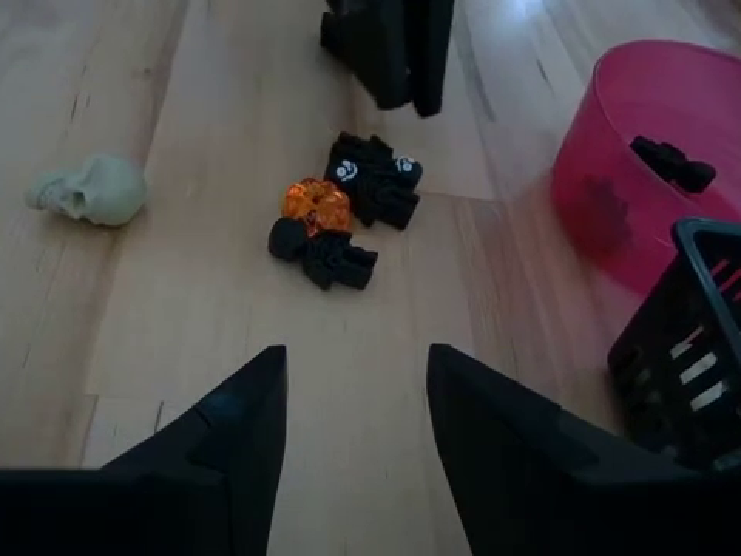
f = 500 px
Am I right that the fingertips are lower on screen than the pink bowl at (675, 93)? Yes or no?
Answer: yes
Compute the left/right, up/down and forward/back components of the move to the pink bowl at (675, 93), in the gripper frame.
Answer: right by 14.9 centimetres, up by 5.6 centimetres, forward by 13.6 centimetres
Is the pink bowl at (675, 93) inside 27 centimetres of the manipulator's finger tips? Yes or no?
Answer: yes
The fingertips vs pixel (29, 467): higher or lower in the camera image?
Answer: higher
